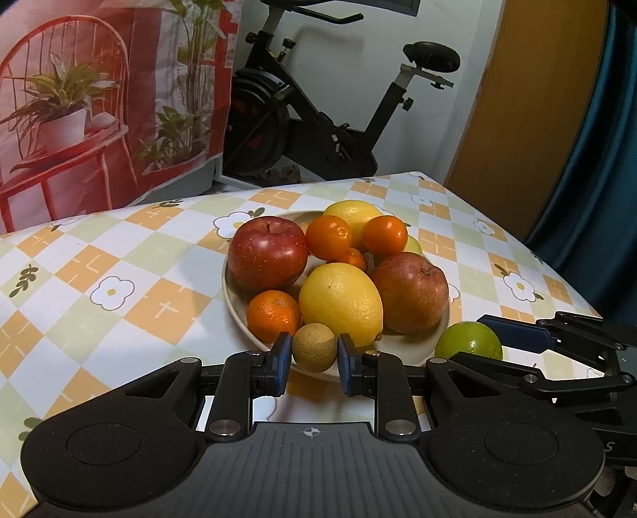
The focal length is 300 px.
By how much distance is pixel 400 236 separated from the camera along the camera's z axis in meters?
0.232

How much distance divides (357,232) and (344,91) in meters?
1.229

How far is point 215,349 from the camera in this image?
19.8 centimetres

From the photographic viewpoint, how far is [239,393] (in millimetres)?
76

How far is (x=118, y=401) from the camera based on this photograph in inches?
2.39

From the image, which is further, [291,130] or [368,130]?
[291,130]

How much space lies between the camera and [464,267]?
331 millimetres

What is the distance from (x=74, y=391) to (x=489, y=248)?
0.501 meters

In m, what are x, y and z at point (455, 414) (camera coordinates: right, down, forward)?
(0.036, 0.036, 0.060)

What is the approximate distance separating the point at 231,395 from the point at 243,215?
0.925ft

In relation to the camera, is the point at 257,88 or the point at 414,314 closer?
the point at 414,314

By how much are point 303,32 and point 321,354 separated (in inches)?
58.98

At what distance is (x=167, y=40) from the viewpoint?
1.979ft

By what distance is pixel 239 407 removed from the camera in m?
0.069

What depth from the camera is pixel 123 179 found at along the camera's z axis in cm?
72.5

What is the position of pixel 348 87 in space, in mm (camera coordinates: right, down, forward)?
(169, -838, 1177)

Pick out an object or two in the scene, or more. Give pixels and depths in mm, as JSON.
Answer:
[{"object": "worktop", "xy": [120, 279], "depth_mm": 226}]

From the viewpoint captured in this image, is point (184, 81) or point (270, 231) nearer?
point (270, 231)
